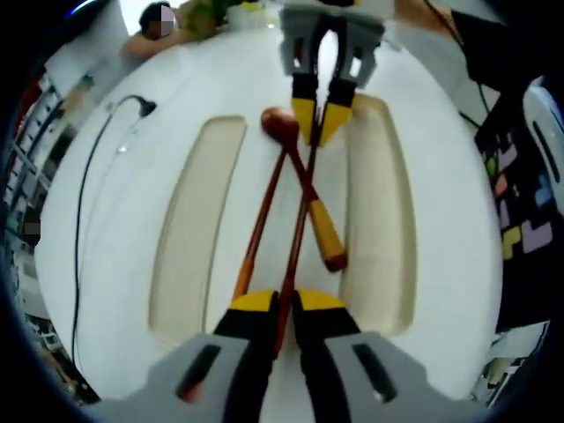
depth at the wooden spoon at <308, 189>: 14.8cm
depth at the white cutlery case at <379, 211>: 14.2cm
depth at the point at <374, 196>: 14.8cm
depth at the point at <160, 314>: 11.1cm
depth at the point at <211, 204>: 15.0cm
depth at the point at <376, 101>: 17.7cm
